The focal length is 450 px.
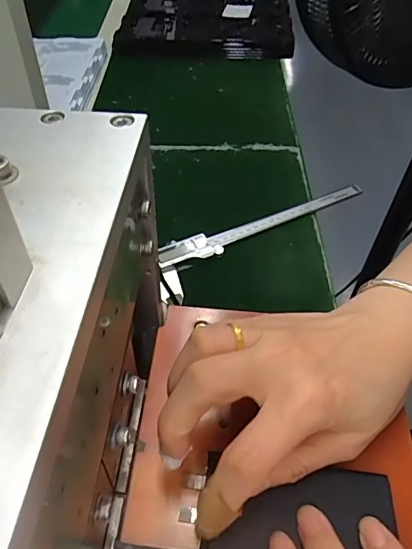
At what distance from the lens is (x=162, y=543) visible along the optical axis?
0.20 meters

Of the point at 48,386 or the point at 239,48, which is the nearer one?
the point at 48,386

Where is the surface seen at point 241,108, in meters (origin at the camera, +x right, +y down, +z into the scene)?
(0.048, -0.232, 0.629)

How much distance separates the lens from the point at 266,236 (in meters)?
0.49

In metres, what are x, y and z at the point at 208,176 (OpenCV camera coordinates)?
(0.003, -0.126, 0.579)

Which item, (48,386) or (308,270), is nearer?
(48,386)

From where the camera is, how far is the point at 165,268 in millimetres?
450

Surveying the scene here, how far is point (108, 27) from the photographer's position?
813 mm

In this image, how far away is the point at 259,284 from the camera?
454mm

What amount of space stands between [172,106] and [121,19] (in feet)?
0.94

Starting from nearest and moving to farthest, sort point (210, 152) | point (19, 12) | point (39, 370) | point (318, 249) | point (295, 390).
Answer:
point (39, 370) < point (295, 390) < point (19, 12) < point (318, 249) < point (210, 152)

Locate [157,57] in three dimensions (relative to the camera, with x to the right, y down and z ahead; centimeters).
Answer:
(-7.9, -35.4, 72.9)

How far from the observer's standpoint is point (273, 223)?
19.80 inches

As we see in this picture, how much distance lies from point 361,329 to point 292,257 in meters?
0.25

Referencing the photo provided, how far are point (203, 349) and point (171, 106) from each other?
566mm

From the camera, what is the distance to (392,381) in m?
0.22

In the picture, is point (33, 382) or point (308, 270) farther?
point (308, 270)

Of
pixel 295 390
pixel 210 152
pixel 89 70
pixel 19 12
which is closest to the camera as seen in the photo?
pixel 295 390

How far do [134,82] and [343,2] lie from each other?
32.2cm

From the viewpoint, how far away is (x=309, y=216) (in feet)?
1.70

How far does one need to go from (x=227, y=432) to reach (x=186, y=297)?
210 mm

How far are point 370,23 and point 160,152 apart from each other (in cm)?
28.4

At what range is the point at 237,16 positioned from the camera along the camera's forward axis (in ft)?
2.78
